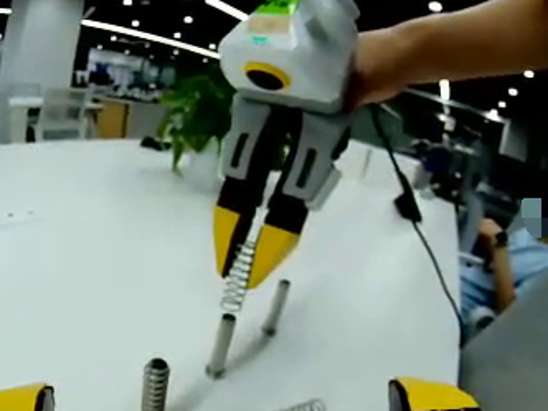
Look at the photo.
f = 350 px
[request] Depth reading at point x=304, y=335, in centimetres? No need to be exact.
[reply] Roughly 34 cm.
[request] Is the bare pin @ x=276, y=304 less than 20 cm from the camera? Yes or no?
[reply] No.
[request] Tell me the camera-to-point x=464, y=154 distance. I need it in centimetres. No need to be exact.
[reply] Roughly 448 cm.
